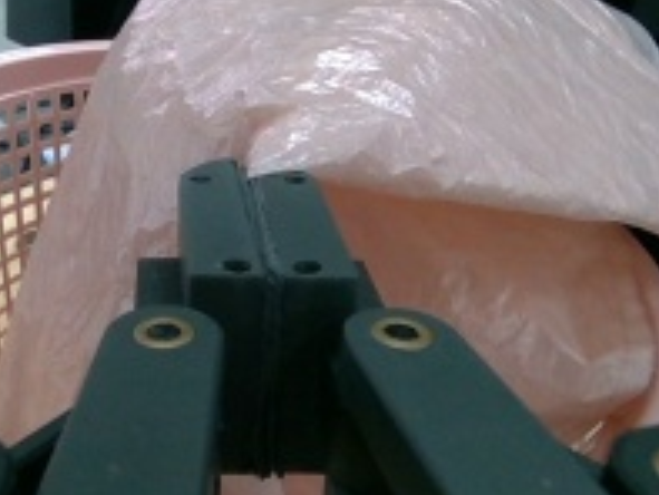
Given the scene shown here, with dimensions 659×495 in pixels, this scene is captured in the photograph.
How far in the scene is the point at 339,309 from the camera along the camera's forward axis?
0.089 m

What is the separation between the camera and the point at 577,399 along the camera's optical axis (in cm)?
20.4

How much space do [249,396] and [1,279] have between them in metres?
0.250

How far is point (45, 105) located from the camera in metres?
0.302

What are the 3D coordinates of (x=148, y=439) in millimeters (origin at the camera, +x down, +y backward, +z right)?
(16, -59, -15)

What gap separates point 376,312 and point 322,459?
2.3cm

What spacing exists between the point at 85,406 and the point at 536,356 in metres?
0.160

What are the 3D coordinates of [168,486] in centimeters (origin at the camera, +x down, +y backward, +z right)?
(1.8, -5.5, -1.2)

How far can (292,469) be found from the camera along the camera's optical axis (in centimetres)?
9.6

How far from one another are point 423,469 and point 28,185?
0.930 ft

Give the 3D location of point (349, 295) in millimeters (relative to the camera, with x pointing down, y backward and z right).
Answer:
(6, -90, 2)

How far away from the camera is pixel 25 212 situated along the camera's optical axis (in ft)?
0.992

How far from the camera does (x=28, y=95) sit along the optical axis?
0.954 feet

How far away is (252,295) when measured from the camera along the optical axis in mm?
87

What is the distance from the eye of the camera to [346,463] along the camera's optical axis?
82 mm

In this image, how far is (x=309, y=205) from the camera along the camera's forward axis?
110 mm
